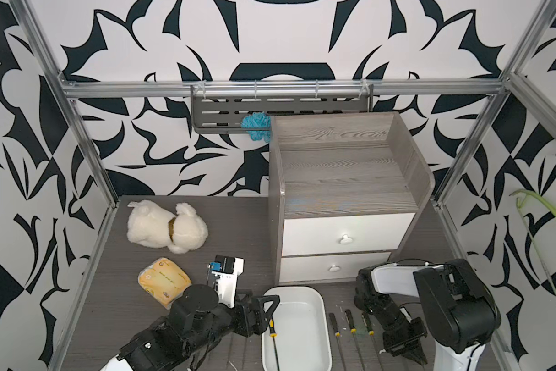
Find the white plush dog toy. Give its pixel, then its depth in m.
(149, 225), 0.999 m
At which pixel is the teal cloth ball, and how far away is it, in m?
(258, 125), 0.921 m
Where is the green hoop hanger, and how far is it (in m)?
(523, 194), 0.855 m
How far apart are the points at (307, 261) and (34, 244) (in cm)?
68.9
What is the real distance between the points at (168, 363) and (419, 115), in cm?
96.9
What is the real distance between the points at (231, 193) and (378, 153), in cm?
55.4
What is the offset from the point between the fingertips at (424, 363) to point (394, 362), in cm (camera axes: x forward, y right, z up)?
3.8, -5.7, -1.1
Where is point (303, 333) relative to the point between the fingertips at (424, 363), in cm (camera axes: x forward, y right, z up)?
8.9, -28.1, 4.8
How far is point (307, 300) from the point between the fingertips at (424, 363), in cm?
31.6
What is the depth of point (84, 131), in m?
1.04
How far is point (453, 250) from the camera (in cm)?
111.7
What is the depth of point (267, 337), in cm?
90.6
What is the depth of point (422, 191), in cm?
73.5
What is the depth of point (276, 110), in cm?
95.8
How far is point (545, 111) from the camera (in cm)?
79.2
